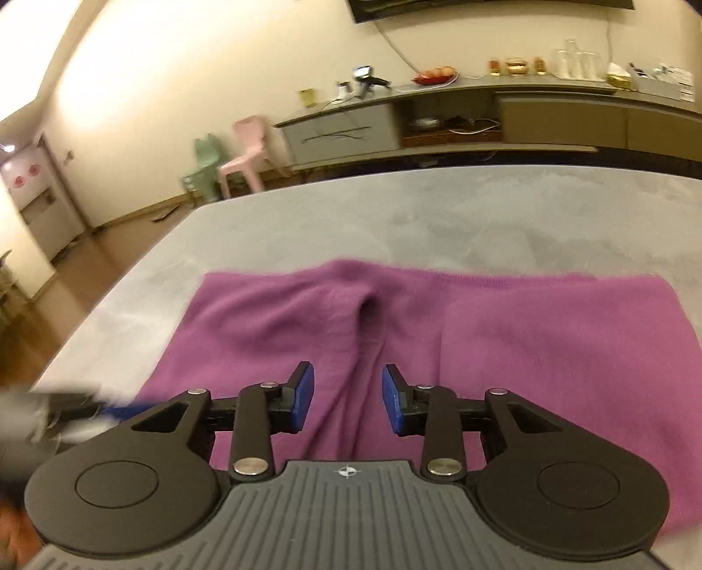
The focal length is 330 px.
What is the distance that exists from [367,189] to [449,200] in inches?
5.68

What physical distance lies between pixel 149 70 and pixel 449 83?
7.328 feet

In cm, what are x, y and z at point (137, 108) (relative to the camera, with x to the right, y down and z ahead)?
(-184.2, -161.5, 204.4)

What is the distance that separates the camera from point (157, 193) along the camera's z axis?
108.76 inches

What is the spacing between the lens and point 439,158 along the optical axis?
1.52 metres

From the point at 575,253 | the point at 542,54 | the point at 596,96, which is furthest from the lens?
the point at 542,54

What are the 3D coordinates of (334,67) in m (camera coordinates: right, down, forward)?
(-0.087, -1.266, 1.496)

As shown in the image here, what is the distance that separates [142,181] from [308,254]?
3.26 metres

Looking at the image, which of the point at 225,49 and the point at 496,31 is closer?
the point at 496,31

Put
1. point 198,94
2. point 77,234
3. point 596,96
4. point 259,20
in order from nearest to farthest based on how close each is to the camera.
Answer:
point 596,96 → point 259,20 → point 198,94 → point 77,234

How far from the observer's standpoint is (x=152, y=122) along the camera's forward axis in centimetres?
212.3

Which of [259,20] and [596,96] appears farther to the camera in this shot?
[259,20]

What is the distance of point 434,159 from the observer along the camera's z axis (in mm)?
1536

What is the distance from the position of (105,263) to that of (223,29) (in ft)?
6.45

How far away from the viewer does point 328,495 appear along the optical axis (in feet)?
0.17

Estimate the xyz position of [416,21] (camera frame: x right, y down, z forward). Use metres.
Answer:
(0.325, -1.342, 1.157)

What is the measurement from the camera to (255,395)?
86mm

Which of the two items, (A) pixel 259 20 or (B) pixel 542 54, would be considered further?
(A) pixel 259 20

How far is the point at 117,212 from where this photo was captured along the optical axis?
10.735 feet

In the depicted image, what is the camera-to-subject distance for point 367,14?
45.29 inches

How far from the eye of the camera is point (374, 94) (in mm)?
1306

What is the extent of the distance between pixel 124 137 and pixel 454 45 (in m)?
2.93

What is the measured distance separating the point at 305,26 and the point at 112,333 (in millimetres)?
1787
